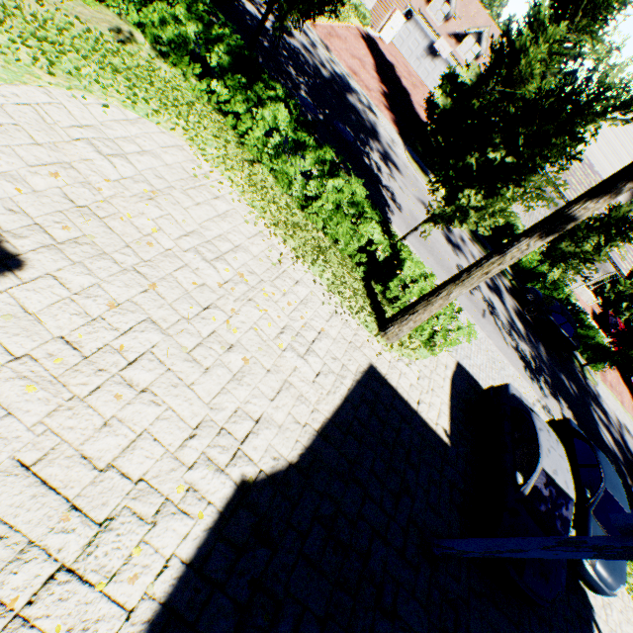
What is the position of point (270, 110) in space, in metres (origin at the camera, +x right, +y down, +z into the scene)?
(-1.12, -5.03, 7.72)

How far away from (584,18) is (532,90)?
133 inches

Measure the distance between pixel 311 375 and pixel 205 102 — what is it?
25.0 ft

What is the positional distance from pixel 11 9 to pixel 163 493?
8868 mm

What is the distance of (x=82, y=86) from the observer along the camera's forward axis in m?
6.01

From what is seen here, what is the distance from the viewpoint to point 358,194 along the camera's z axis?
8.43 m

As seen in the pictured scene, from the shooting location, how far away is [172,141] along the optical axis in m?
6.84

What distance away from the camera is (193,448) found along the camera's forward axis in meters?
4.20

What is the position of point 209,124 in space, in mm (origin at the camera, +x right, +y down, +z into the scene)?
(-2726, -4886, 8039)

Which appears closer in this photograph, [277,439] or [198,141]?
[277,439]

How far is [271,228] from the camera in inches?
298

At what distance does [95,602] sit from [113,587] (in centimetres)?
16

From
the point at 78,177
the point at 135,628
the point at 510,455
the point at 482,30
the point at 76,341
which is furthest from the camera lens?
the point at 482,30

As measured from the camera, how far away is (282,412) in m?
5.32

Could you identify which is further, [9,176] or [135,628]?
[9,176]

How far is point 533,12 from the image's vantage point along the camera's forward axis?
55.6 ft

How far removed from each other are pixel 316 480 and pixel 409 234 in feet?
29.2

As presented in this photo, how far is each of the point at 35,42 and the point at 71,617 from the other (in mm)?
8812

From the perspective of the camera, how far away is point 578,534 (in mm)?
8266

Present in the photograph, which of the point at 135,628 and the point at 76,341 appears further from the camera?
the point at 76,341

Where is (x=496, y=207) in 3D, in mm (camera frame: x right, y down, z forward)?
(5264, -3205, 9281)

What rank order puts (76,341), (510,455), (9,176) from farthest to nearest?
(510,455), (9,176), (76,341)

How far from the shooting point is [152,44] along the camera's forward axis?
8.17 meters
